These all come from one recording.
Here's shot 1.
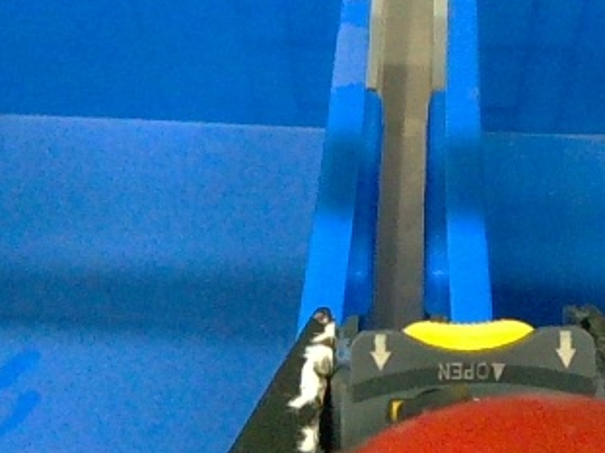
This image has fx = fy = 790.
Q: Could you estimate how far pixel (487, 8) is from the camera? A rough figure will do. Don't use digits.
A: Forty-four centimetres
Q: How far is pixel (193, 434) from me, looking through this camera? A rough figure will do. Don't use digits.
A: Forty-three centimetres
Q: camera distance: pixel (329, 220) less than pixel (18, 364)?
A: Yes
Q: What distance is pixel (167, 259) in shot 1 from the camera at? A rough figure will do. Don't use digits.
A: Forty-nine centimetres
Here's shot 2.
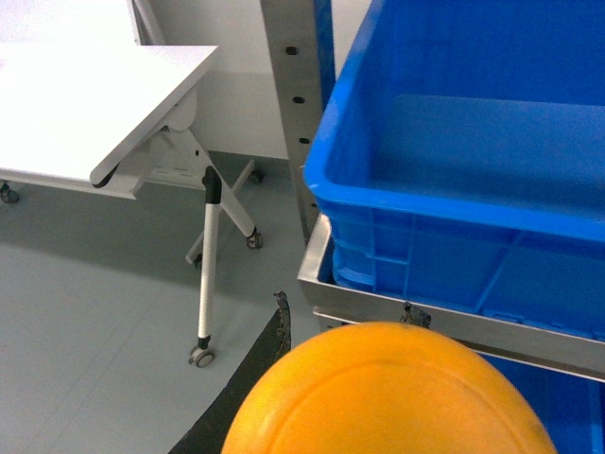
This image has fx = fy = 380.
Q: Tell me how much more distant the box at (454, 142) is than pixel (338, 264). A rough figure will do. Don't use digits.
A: Twelve centimetres
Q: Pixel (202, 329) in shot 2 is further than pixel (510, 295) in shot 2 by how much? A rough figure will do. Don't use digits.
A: Eighty-two centimetres
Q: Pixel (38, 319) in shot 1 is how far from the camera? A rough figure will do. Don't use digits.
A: Forty-eight centimetres
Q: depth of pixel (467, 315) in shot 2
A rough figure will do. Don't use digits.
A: Thirty-four centimetres
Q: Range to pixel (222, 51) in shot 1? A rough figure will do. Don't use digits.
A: Forty-nine centimetres
